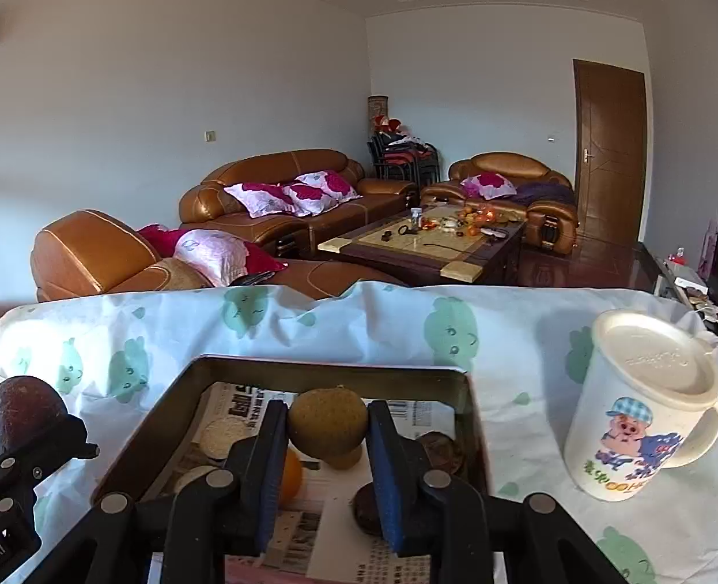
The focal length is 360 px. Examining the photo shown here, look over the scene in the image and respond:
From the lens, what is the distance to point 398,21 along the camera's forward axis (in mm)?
3597

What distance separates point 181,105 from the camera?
7.322 ft

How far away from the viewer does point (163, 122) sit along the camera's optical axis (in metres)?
2.147

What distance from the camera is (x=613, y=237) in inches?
132.96

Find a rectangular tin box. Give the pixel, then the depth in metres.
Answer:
(297, 367), 0.240 metres

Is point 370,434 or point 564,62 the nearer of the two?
point 370,434

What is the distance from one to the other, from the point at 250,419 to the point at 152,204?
8.473 feet

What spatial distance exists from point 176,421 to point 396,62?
15.817 feet

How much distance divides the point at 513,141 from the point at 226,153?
310.7 centimetres

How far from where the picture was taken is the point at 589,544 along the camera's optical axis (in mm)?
47

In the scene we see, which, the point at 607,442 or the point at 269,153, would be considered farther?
the point at 269,153

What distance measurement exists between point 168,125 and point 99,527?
9.406 feet

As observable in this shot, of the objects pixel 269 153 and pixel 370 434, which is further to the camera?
pixel 269 153

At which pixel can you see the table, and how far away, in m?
[522, 321], 0.267 m

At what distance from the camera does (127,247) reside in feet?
3.458

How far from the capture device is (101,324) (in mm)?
282

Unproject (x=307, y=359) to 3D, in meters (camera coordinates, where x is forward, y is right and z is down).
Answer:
(0.260, -0.038, 0.051)

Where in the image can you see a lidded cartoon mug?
(643,407)

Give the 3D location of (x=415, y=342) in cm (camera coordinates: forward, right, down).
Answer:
(26.5, 4.3, 3.8)

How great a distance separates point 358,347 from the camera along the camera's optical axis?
10.47 inches
